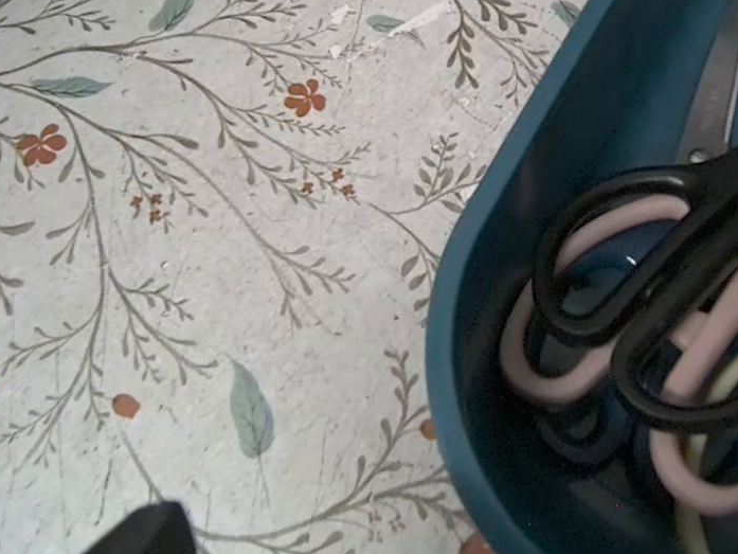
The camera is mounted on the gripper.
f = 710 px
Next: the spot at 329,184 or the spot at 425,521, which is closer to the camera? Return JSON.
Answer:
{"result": "spot at 425,521"}
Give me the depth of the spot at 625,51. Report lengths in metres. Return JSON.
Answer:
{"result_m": 0.180}
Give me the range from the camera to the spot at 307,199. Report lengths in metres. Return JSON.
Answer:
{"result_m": 0.241}
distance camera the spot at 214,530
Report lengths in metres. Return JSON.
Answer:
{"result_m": 0.217}
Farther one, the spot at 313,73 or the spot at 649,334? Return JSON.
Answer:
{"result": "spot at 313,73"}
